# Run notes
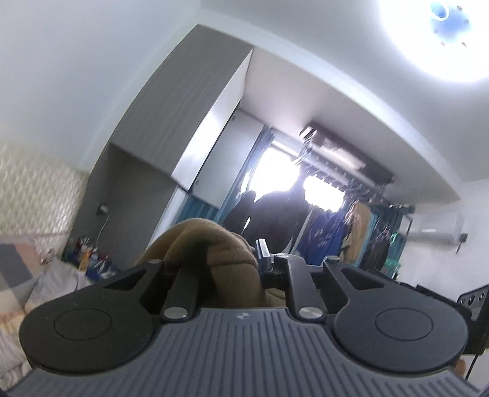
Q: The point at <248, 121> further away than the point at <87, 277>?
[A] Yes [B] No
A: [A]
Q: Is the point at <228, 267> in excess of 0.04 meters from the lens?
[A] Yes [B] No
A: [A]
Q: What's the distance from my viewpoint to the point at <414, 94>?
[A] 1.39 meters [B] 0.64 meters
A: [A]
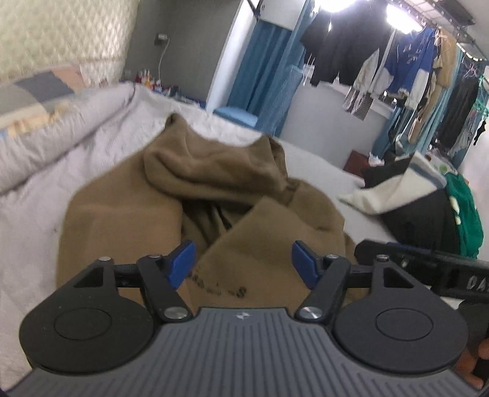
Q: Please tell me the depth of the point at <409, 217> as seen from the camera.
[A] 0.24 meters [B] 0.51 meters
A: [B]
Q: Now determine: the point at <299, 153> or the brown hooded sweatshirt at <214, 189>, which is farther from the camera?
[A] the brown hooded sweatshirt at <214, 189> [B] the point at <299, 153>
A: [B]
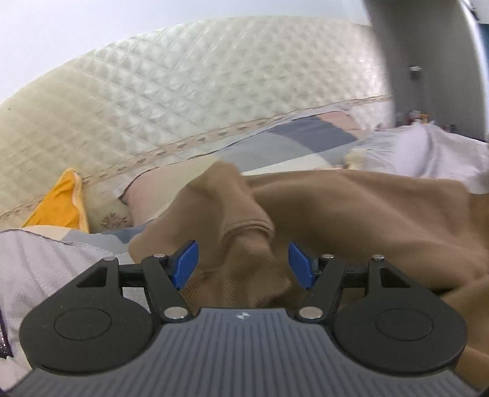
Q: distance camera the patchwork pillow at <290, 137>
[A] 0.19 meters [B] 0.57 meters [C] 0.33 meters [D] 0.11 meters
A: [B]
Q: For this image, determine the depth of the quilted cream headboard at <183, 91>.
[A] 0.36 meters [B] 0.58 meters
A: [B]
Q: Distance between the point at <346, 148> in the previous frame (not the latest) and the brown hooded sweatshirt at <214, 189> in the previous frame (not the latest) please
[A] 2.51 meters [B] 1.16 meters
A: [A]
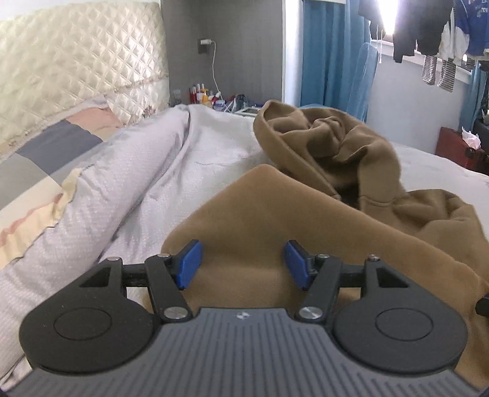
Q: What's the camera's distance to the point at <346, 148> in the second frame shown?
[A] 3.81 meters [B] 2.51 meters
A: [B]
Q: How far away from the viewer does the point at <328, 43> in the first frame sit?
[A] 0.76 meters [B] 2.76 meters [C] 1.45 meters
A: [C]
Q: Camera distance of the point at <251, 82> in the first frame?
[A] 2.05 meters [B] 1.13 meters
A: [A]
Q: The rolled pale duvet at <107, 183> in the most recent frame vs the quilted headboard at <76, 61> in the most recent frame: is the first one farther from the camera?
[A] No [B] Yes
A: [A]
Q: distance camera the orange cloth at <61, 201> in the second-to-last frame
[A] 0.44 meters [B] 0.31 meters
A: [A]
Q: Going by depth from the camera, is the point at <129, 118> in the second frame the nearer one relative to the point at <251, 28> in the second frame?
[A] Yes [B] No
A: [A]
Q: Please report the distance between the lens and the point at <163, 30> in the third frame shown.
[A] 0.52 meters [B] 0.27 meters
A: [A]
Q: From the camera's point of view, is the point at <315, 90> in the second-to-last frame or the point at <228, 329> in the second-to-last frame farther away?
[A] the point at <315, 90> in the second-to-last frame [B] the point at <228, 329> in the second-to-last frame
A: [A]
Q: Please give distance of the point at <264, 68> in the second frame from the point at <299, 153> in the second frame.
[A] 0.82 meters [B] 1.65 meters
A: [B]
